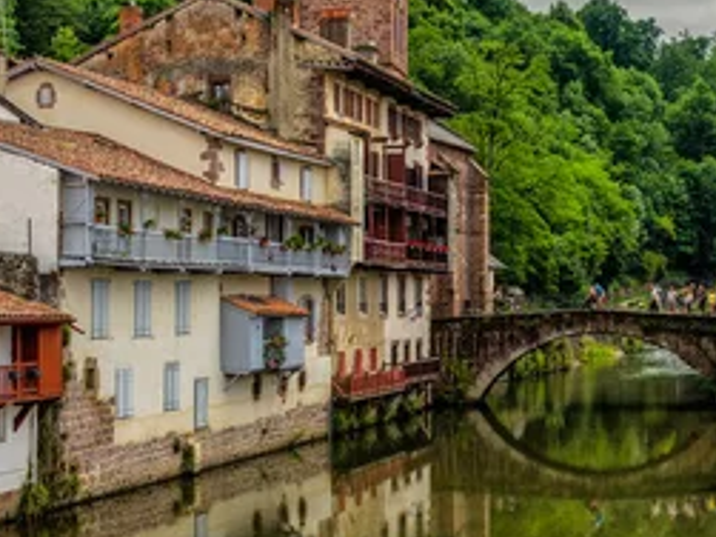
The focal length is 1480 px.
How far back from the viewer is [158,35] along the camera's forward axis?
4740cm

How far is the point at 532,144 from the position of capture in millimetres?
78442

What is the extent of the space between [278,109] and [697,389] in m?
27.6

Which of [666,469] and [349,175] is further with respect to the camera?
[349,175]

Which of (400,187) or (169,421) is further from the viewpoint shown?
(400,187)

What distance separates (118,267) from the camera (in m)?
32.2

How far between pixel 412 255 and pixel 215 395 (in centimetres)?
1706

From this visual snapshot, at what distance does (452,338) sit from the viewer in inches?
2295

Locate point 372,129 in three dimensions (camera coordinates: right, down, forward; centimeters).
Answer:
(50, -480, 5109)

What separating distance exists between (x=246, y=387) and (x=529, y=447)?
34.9ft

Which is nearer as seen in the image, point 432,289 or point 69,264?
point 69,264

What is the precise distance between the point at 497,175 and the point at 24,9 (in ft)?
82.2

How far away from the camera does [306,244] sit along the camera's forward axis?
43.2m

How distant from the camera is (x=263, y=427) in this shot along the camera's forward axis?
134 ft

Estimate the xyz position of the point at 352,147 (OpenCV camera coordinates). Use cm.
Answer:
(-18, -393, 4781)

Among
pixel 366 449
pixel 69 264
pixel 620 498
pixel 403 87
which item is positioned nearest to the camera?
pixel 69 264

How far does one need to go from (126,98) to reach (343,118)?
10.7 metres

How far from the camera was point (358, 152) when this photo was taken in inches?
1907

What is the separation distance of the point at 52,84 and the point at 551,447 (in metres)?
18.8

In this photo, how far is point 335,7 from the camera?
193 ft

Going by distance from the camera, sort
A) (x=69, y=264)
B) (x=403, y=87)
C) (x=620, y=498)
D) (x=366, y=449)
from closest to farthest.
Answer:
1. (x=69, y=264)
2. (x=620, y=498)
3. (x=366, y=449)
4. (x=403, y=87)

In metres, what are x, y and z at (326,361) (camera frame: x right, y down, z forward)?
(-0.95, 2.84, 45.79)

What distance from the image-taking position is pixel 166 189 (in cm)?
3397
